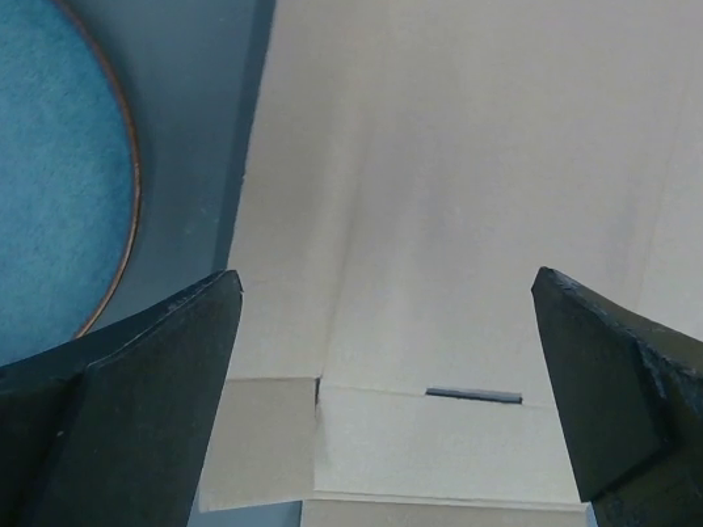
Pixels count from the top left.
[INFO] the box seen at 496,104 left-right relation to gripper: Right.
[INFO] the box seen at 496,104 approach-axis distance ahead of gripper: 14.5 cm.
